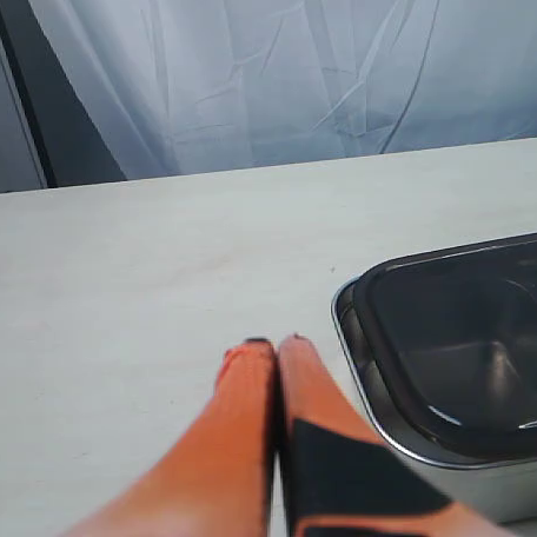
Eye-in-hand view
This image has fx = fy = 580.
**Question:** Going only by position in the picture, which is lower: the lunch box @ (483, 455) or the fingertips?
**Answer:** In the picture, the lunch box @ (483, 455) appears lower than the fingertips.

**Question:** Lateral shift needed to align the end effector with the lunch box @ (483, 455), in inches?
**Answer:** For the lunch box @ (483, 455): 3.5 in right.

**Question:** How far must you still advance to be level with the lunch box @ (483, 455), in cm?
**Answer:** About 9.4 cm.

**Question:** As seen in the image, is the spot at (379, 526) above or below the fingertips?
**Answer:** In the image, the spot at (379, 526) is below the fingertips.

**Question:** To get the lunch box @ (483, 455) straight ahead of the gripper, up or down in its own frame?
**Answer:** Move down.

